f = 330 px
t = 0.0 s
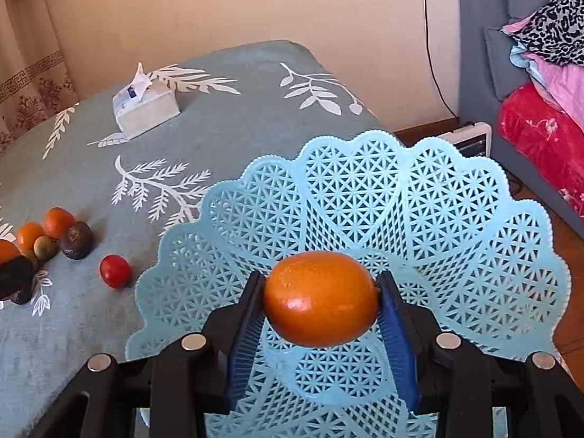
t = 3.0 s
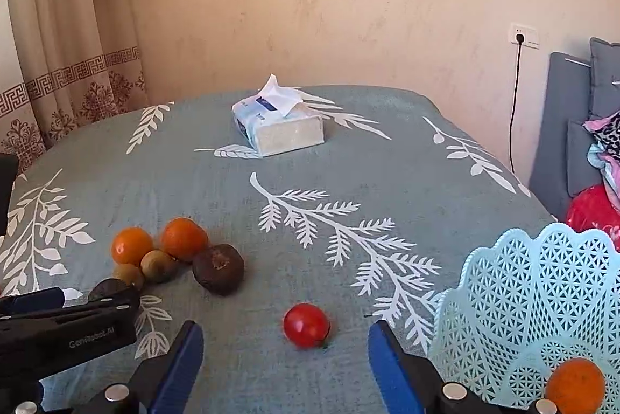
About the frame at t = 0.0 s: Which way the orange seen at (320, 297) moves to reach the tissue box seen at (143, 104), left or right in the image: left.
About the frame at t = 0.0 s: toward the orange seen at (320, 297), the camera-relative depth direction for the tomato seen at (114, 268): closer
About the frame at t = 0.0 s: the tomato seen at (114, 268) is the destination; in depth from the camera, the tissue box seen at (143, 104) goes closer
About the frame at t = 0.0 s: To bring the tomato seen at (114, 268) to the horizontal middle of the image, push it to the right.
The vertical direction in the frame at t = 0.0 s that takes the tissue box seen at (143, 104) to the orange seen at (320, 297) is down.
